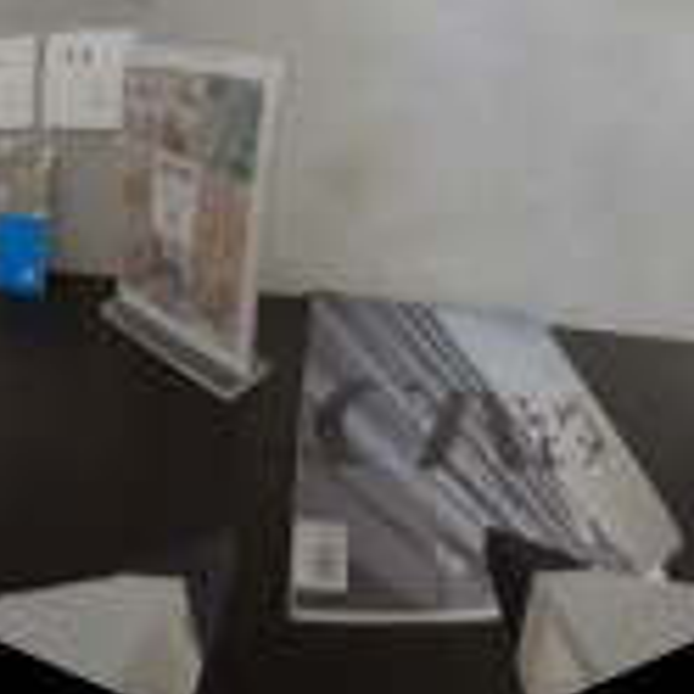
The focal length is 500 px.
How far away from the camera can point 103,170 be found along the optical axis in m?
0.365

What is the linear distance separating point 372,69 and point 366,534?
33.1 cm

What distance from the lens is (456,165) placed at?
0.391 m

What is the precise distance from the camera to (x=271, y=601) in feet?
0.696

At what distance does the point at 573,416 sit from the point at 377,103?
11.55 inches

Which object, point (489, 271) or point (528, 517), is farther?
point (489, 271)

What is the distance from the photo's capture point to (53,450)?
0.254 metres

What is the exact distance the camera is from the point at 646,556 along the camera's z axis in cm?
24.5

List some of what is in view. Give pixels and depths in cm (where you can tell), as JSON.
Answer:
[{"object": "upright acrylic sign stand", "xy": [198, 209]}, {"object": "magazine", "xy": [456, 456], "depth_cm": 30.7}, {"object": "table", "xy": [58, 489], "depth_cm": 23.4}]

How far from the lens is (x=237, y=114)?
25.2 centimetres

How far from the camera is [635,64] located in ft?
1.116

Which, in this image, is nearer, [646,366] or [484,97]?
[484,97]

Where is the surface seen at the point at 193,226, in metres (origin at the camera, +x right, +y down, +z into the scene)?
(-0.102, -0.078, 0.305)

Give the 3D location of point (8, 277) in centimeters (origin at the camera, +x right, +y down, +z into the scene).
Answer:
(-31.3, -5.8, 36.9)

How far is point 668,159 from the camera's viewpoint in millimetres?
394

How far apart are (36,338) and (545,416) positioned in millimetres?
401

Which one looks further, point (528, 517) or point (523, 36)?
point (523, 36)

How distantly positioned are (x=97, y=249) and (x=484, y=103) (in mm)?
368
